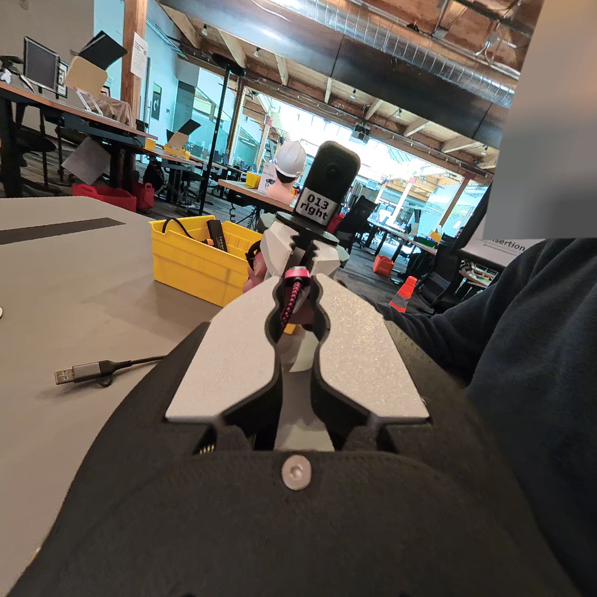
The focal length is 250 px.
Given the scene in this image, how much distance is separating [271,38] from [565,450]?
485.3 cm

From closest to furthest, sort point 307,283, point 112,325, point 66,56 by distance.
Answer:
point 307,283
point 112,325
point 66,56

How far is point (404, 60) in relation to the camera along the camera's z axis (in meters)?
3.278

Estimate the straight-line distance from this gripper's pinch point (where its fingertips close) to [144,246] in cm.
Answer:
54.7

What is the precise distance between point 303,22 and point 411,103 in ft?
5.794

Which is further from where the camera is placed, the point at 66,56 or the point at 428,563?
the point at 66,56

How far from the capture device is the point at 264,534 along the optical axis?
0.136 feet

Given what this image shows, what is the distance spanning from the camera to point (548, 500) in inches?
7.28

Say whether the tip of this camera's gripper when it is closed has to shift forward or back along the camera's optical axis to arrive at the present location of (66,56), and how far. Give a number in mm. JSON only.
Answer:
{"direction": "forward", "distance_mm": 4608}

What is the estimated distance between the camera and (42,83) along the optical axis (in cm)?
228.0

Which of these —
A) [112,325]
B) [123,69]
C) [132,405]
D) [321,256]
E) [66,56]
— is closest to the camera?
[132,405]

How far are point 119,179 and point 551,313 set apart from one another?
11.737 ft

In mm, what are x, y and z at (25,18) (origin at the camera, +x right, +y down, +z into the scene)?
(-4868, -4984, 4458)

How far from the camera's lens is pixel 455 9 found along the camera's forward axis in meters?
2.747

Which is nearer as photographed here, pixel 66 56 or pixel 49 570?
pixel 49 570

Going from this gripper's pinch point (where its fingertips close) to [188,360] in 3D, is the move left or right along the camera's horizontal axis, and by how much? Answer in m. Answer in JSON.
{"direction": "left", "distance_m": 0.034}

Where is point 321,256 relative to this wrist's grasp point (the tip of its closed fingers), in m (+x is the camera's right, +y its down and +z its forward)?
(0.017, -0.020, 0.043)

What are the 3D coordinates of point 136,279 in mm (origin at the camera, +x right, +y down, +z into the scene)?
(-279, -34, 432)

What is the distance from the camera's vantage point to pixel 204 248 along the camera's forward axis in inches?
15.47

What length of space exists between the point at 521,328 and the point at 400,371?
290mm

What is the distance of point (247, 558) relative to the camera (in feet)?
0.128

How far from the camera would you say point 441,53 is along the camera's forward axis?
9.481 feet

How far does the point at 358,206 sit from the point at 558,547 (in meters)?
2.406

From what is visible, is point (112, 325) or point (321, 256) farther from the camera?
point (112, 325)

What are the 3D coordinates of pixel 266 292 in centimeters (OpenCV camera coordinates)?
(-1.4, -0.3, 11.0)

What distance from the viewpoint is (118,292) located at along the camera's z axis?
1.248 ft

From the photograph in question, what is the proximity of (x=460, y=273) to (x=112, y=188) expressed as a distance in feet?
11.957
